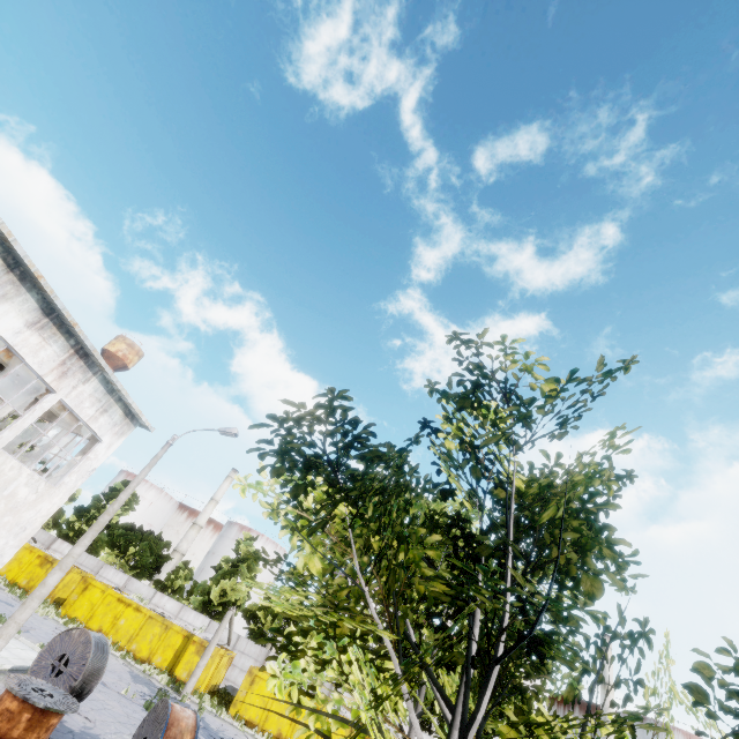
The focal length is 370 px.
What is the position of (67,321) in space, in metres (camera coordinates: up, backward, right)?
(1.88, -14.49, -11.84)

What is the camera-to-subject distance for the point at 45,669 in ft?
39.0

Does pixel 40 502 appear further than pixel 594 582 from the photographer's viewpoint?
Yes

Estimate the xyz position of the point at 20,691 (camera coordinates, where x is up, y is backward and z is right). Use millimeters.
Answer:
(-8091, -9297, -8788)

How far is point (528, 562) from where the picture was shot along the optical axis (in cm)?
383

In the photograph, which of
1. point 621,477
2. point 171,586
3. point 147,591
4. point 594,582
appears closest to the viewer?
point 594,582

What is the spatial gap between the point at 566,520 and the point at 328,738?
414cm

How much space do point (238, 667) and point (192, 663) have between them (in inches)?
291

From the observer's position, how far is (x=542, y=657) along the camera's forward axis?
398cm

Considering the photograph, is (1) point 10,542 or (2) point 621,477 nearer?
(2) point 621,477

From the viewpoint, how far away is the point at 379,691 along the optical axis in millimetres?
3793

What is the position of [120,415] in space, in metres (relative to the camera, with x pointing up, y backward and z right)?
(-2.33, -18.86, -12.70)

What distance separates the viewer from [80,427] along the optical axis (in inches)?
773

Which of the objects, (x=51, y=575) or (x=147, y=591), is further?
(x=147, y=591)

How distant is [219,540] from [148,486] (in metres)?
17.9

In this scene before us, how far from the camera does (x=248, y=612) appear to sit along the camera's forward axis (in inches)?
1426

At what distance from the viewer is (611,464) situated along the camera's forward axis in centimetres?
618

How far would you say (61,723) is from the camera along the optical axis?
37.1ft

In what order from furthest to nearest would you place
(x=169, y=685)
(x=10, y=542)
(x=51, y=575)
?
1. (x=169, y=685)
2. (x=10, y=542)
3. (x=51, y=575)

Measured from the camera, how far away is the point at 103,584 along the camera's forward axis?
27.0 metres

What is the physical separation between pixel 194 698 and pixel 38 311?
2376cm

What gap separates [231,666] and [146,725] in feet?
86.4

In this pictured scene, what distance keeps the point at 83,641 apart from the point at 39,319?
11.4m
